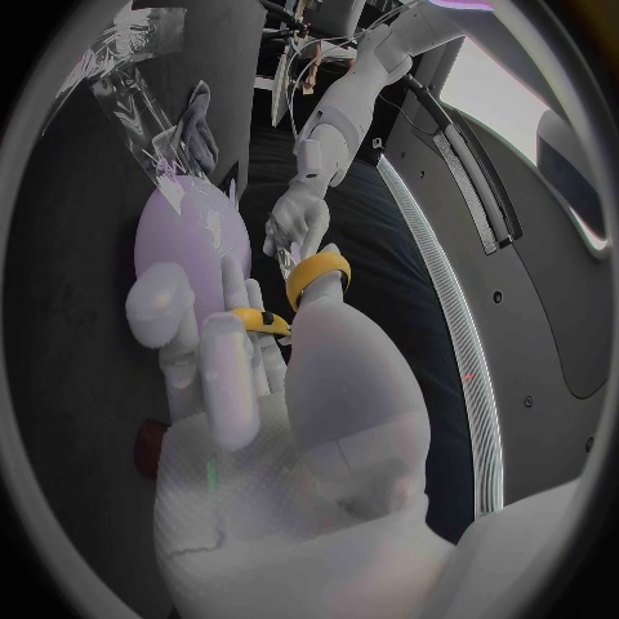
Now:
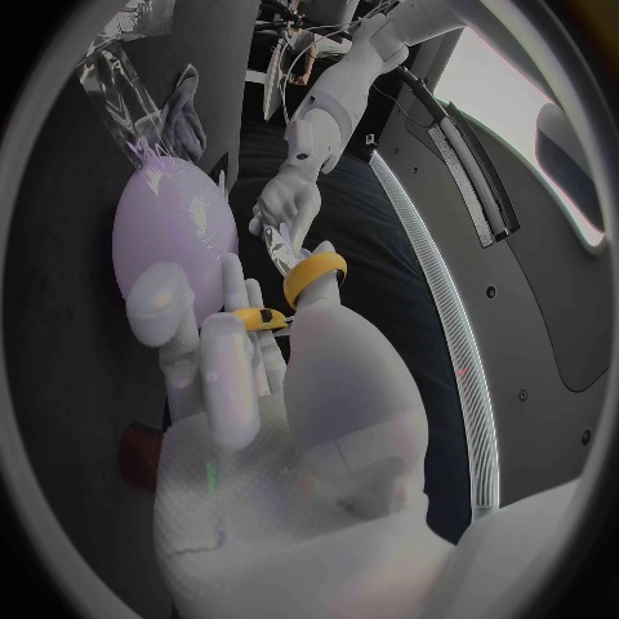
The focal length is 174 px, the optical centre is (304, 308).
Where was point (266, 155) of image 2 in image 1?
[274, 160]
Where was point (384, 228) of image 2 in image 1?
[392, 233]
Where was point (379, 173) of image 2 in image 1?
[387, 177]
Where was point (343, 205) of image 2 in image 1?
[351, 210]
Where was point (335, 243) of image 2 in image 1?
[342, 246]
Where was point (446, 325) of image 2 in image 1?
[453, 330]
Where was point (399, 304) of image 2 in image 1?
[405, 309]
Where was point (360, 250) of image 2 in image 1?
[367, 255]
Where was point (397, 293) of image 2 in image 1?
[404, 298]
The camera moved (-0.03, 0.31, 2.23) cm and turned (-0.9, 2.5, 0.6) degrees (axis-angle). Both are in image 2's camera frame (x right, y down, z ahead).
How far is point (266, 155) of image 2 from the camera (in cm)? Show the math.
Match in image 1: (274, 160)
Lens distortion: too large to triangulate
Estimated depth ≈ 149.5 cm
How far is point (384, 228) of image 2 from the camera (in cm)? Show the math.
Match in image 1: (392, 233)
Lens distortion: too large to triangulate
Estimated depth ≈ 151.5 cm
